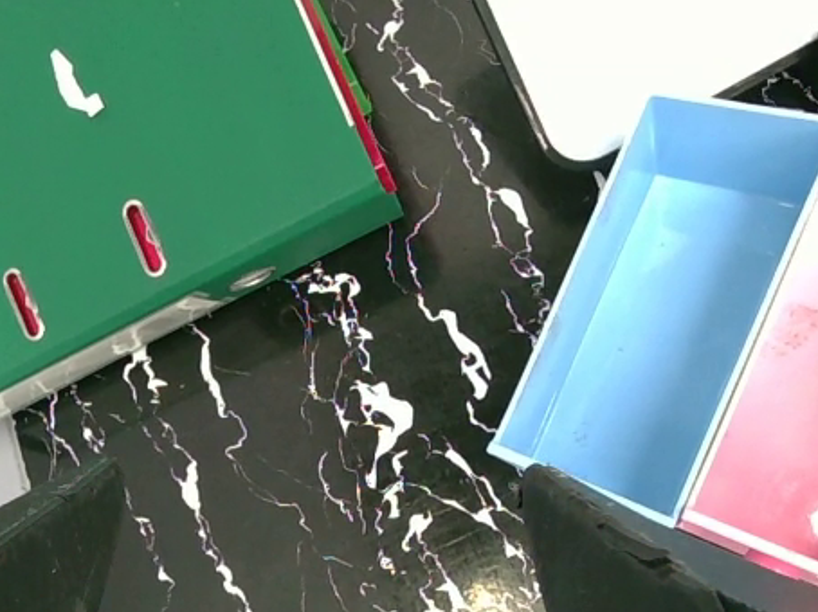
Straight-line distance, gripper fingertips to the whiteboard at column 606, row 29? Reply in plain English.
11.5in from the fingertips.

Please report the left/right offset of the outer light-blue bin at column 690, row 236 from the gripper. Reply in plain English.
My estimate is 6.9in to the right.

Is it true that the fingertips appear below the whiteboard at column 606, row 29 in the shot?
Yes.

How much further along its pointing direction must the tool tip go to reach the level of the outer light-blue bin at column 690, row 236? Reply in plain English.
7.7in more.

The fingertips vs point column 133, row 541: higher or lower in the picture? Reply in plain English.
In the picture, the fingertips appear higher than point column 133, row 541.

